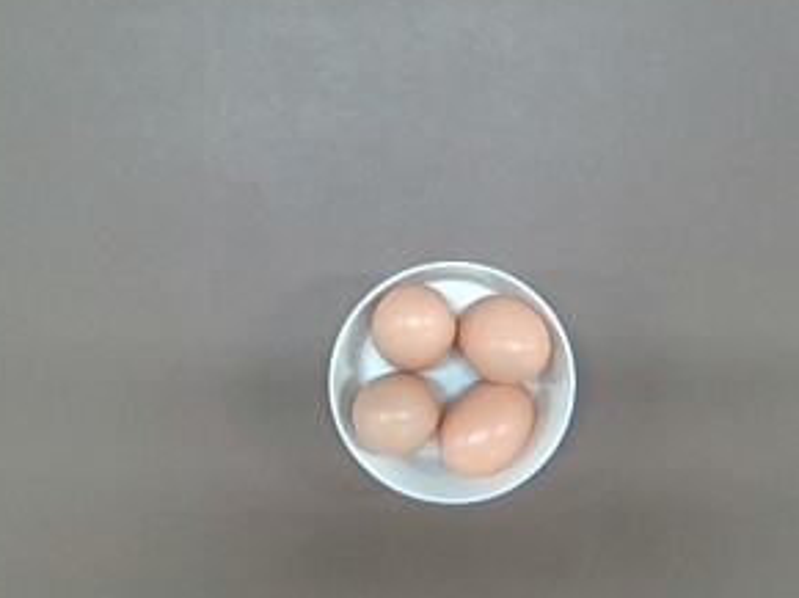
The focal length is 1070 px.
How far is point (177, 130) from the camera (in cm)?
55.2
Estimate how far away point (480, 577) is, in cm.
58.1
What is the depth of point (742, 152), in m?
0.550
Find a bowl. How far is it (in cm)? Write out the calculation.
Location: (417, 478)
Edge pixels: (329, 383), (574, 383)
Apparent size = 574 - 329 = 245 px
True size ~ 12.1 cm
Distance = focal length * true size / apparent size = 1070 * 12.1 / 245 = 52.8 cm
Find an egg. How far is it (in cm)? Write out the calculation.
Location: (486, 431)
Edge pixels: (439, 429), (530, 429)
Apparent size = 530 - 439 = 91 px
True size ~ 4.5 cm
Distance = focal length * true size / apparent size = 1070 * 4.5 / 91 = 52.9 cm
